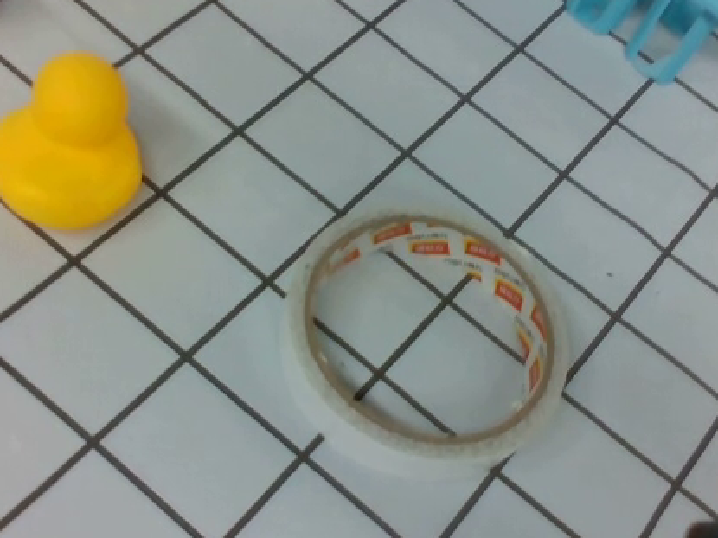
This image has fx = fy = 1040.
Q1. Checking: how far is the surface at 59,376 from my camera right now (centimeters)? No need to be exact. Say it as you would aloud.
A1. Thirty-one centimetres

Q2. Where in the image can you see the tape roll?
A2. 428,338

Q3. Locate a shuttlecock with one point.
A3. Not found

